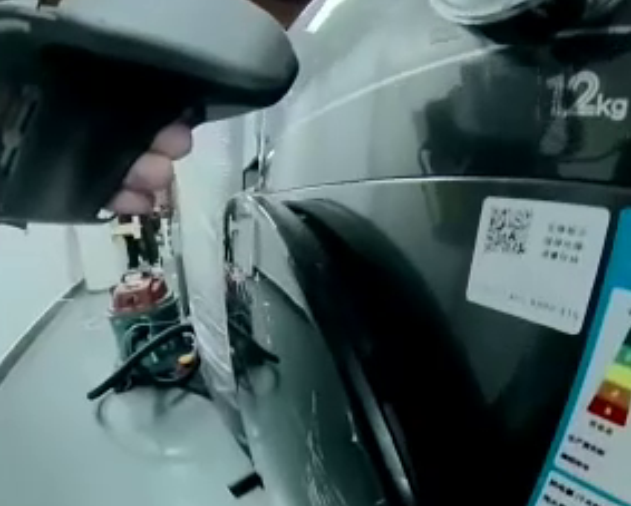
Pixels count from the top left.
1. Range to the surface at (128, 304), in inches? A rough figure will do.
55 in
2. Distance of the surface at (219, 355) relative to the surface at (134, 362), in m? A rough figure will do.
0.46 m
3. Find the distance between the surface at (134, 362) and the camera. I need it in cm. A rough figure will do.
115 cm
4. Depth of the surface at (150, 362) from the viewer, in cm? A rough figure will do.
136 cm
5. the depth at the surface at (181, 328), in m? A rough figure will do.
1.30 m
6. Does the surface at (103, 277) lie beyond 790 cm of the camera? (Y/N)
N
